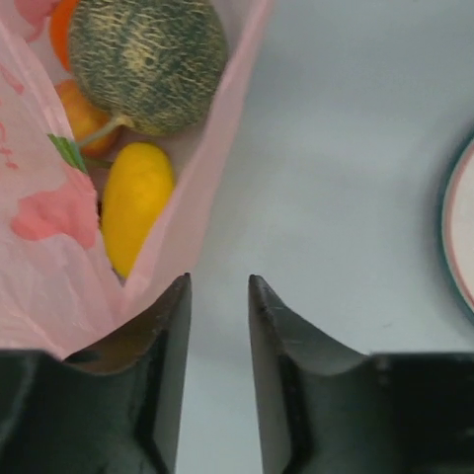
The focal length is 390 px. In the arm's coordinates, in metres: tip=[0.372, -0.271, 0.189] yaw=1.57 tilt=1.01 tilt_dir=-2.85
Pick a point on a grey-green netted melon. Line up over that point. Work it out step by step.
Grey-green netted melon: pixel (147, 58)
Where the gripper would land: (311, 274)
Error right in the picture ≈ -0.076 m
Error up in the picture ≈ 0.138 m
Picture right, in the arm's axes = (cos(yaw), sin(yaw)) = (cos(1.57), sin(1.57)) = (0.001, 1.000)
Picture up, in the arm's axes = (-sin(yaw), cos(yaw)) = (-1.000, 0.001)
Move = error right · picture right + error up · picture up = -0.076 · (0.001, 1.000) + 0.138 · (-1.000, 0.001) = (-0.138, -0.076) m
New position = tip + move = (0.372, -0.271) + (-0.138, -0.076) = (0.234, -0.347) m
Length of the move = √((-0.138)² + (-0.076)²) = 0.158 m
Lined up to begin with (within 0.02 m)? 0.158 ≥ 0.02, so no
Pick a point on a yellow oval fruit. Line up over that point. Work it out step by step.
Yellow oval fruit: pixel (141, 182)
Where the gripper would land: (311, 274)
Error right in the picture ≈ -0.119 m
Error up in the picture ≈ 0.074 m
Picture right, in the arm's axes = (cos(yaw), sin(yaw)) = (cos(1.57), sin(1.57)) = (0.001, 1.000)
Picture up, in the arm's axes = (-sin(yaw), cos(yaw)) = (-1.000, 0.001)
Move = error right · picture right + error up · picture up = -0.119 · (0.001, 1.000) + 0.074 · (-1.000, 0.001) = (-0.074, -0.119) m
New position = tip + move = (0.372, -0.271) + (-0.074, -0.119) = (0.298, -0.390) m
Length of the move = √((-0.074)² + (-0.119)²) = 0.140 m
Lined up to begin with (within 0.02 m)? 0.140 ≥ 0.02, so no
